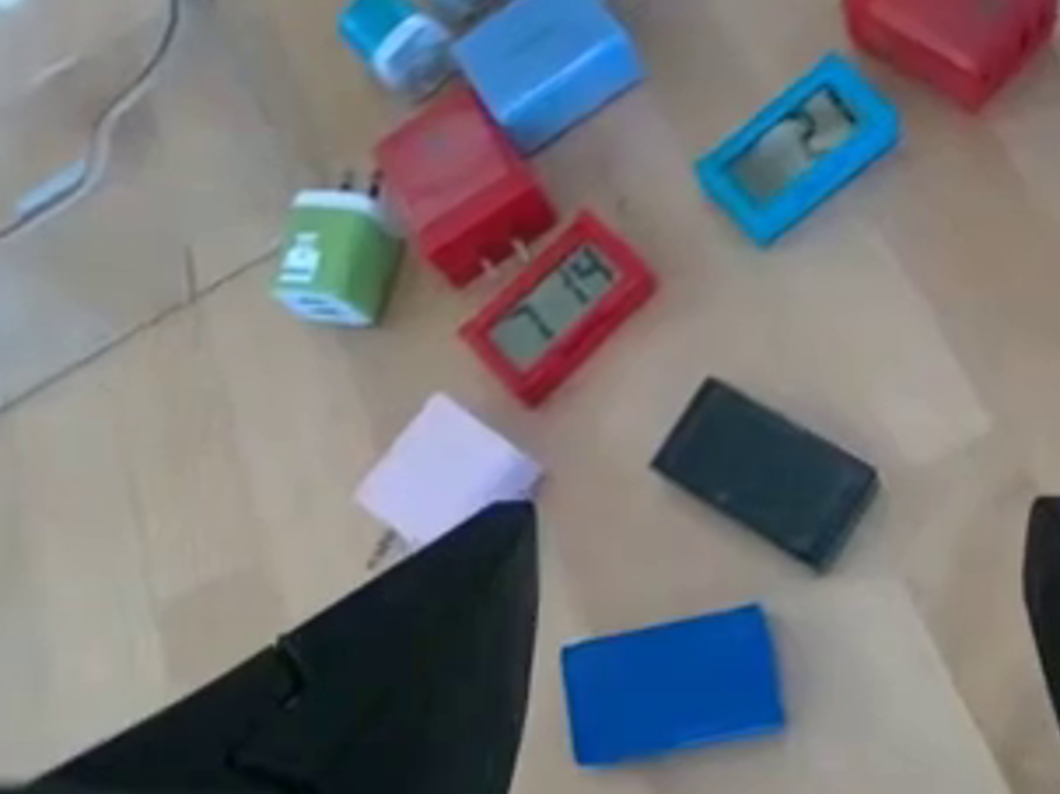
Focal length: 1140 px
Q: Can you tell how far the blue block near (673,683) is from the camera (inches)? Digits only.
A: 12.9
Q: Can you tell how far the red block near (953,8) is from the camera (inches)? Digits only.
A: 14.6
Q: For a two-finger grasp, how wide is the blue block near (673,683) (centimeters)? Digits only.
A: 3.4
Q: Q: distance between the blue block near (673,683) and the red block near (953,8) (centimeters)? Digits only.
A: 23.2
